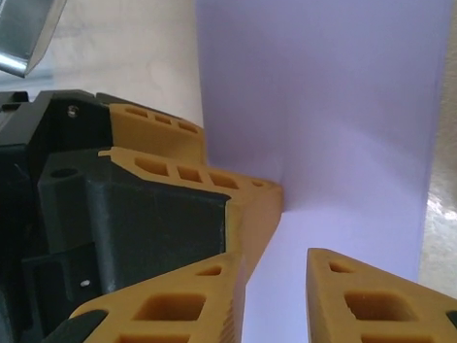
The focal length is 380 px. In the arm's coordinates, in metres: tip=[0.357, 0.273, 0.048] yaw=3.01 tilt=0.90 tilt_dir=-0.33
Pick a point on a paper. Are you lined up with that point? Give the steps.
Paper: pixel (325, 44)
Spot straight below the gripper: (376, 215)
Error right in the image: about -0.022 m
Error up in the image: about 0.050 m
Image right, in the arm's axes = (cos(yaw), sin(yaw)) = (cos(3.01), sin(3.01)) = (-0.991, 0.131)
Image up, in the arm's axes = (-sin(yaw), cos(yaw)) = (-0.131, -0.991)
Move = error right * image right + error up * image up = -0.022 * (-0.991, 0.131) + 0.050 * (-0.131, -0.991) = (0.015, -0.052) m
Goal = tip + move = (0.357, 0.273) + (0.015, -0.052) = (0.372, 0.221) m
Distance to move = sqrt(0.015^2 + (-0.052)^2) = 0.054 m
Lined up (within 0.02 m)? 0.054 >= 0.02, so no
